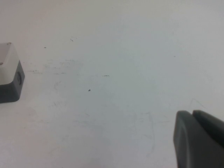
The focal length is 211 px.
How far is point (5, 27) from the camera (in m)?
0.53
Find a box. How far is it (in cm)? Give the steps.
Pixel: (8, 73)
Edge pixels: (12, 43), (12, 101)
Apparent size = 101 - 43 = 58 px
Actual size: about 9.0 cm
Depth = focal length * actual size / apparent size = 211 * 9.0 / 58 = 32.7 cm
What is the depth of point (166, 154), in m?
0.25
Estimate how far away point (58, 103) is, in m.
0.32
